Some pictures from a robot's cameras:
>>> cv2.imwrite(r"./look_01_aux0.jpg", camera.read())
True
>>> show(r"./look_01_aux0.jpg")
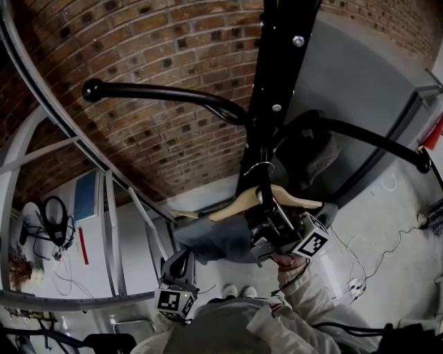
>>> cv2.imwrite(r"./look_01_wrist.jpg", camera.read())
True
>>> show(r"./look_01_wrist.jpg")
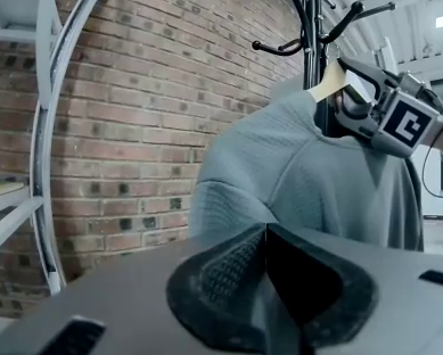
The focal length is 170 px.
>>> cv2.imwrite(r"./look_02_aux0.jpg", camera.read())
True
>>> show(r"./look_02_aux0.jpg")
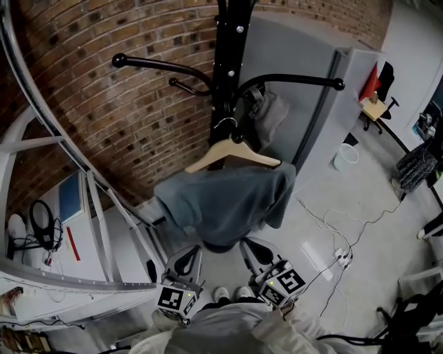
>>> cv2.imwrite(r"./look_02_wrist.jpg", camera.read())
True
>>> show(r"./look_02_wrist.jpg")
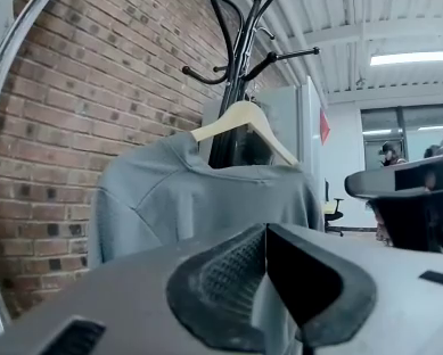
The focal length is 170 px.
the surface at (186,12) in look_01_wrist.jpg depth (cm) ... 55
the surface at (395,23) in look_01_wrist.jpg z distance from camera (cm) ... 87
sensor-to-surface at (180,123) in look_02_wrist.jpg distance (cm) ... 86
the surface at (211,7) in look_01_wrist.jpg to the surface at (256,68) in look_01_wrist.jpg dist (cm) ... 40
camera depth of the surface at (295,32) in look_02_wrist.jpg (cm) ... 119
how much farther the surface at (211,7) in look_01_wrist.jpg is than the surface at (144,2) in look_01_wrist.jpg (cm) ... 13
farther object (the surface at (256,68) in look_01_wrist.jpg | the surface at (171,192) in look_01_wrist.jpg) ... surface at (256,68) in look_01_wrist.jpg
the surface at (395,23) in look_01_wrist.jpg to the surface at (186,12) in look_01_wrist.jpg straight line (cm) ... 263
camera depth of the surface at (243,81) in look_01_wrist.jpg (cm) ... 74
